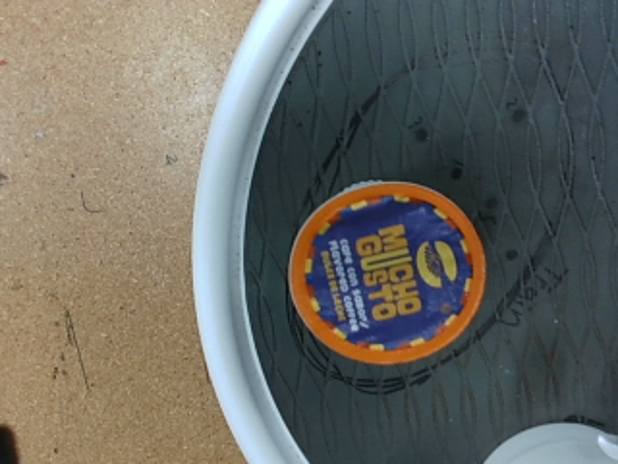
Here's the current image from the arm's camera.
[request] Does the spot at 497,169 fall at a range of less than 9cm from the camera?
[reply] No
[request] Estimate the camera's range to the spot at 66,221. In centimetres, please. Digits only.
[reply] 38.4
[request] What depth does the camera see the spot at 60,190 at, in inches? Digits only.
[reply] 14.9
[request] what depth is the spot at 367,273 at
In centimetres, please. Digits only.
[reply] 15.5
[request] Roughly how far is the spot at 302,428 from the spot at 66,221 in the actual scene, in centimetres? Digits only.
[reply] 24.4
